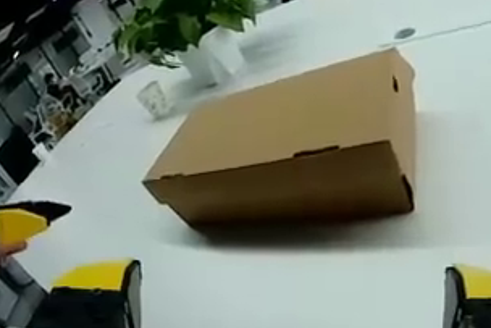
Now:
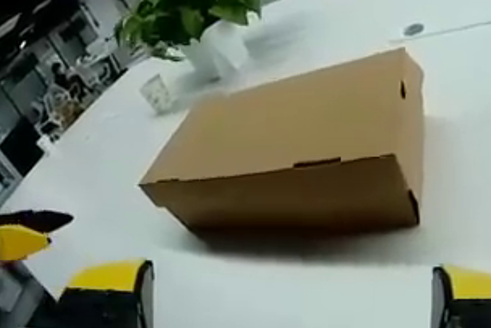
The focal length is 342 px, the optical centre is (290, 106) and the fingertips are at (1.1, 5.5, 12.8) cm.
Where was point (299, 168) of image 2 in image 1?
[298, 158]
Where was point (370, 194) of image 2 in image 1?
[365, 182]
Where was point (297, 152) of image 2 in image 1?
[297, 143]
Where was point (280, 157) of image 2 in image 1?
[280, 148]
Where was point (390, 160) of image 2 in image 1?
[385, 147]
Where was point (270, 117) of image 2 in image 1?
[269, 114]
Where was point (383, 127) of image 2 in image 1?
[377, 117]
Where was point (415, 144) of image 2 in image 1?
[408, 136]
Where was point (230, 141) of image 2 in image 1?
[230, 137]
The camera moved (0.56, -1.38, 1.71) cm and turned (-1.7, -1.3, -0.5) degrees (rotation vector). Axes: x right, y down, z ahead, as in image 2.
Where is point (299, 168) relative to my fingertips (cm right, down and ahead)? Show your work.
Match in image 1: (298, 158)
Lens distortion: small
Corrected for the turn = (298, 158) rotated by (1.7, 1.3, 0.5) degrees = (305, 148)
Shift in y = 148 - 168 = -20 px
Pixels from centre = 148 - 106 = 42 px
Depth = (focal length * move down - pixels from centre * move ahead) / shift = (342 * (-1.38) - 42 * 1.71) / (-20) = (-471.96 - 71.82) / (-20) = -543.78 / (-20) = 27.2 cm
Right of the camera = (x - centre x) * depth / focal length = (299 - 290) * 27.2 / 342 = 0.7 cm
Down from the camera = (y - centre y) * depth / focal length = (168 - 106) * 27.2 / 342 = 4.9 cm
From the fingertips = (right, down, depth) - fingertips = (0.7, 4.9, 27.2) - (1.1, 5.5, 12.8) = (-0.4, -0.6, 14.4) cm
Would closing now pinch that exact spot? no
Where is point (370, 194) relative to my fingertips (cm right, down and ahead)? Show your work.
Match in image 1: (365, 182)
Lens distortion: small
Corrected for the turn = (365, 182) rotated by (1.7, 1.3, 0.5) degrees = (372, 172)
Shift in y = 172 - 194 = -22 px
Pixels from centre = 172 - 106 = 66 px
Depth = (focal length * move down - pixels from centre * move ahead) / shift = (342 * (-1.38) - 66 * 1.71) / (-22) = (-471.96 - 112.86) / (-22) = -584.82 / (-22) = 26.6 cm
Right of the camera ~ 6.6 cm
Down from the camera ~ 7.2 cm
From the fingertips = (right, down, depth) - fingertips = (6.6, 7.2, 26.6) - (1.1, 5.5, 12.8) = (5.5, 1.7, 13.8) cm
Would closing now pinch that exact spot? no
